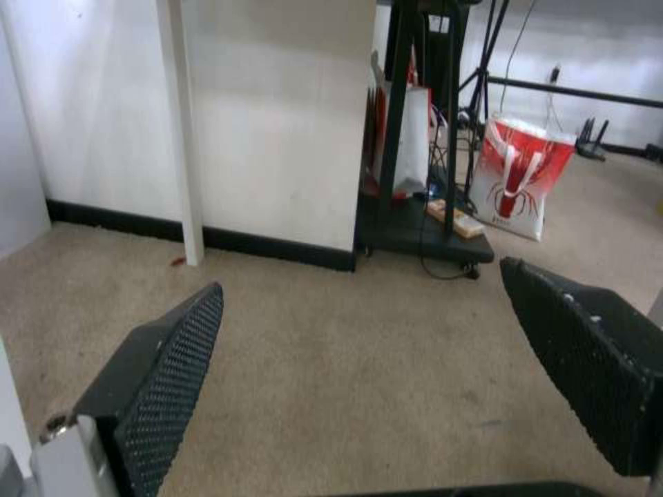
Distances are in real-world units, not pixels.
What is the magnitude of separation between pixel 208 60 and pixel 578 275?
3.982ft

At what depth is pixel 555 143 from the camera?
1143 millimetres

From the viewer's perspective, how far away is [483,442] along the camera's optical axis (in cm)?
59.0

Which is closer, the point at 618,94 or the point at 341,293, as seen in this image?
the point at 341,293

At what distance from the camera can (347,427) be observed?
1.916ft

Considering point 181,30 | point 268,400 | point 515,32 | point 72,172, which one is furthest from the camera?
point 515,32

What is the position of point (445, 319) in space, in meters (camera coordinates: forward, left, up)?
(0.837, -0.280, -0.117)

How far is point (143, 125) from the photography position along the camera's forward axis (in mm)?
855

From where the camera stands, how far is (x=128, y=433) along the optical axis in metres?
0.068

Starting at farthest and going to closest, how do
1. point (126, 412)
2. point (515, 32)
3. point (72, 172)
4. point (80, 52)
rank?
point (515, 32) > point (72, 172) > point (80, 52) > point (126, 412)

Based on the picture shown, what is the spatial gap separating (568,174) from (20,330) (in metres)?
2.512

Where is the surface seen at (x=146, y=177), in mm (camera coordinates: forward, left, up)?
(907, 506, 161)

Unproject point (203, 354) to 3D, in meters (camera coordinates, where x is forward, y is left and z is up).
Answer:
(0.103, 0.040, -0.022)

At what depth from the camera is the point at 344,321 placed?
0.791m

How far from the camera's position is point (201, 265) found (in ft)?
2.931

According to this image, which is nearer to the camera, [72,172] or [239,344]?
[239,344]

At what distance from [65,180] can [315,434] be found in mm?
894

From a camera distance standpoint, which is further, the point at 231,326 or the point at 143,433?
the point at 231,326

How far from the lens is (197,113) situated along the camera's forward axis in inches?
32.59

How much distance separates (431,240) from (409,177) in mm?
176

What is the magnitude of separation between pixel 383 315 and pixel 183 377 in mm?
757

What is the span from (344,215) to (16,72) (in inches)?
34.02

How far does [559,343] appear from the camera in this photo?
8.6 centimetres
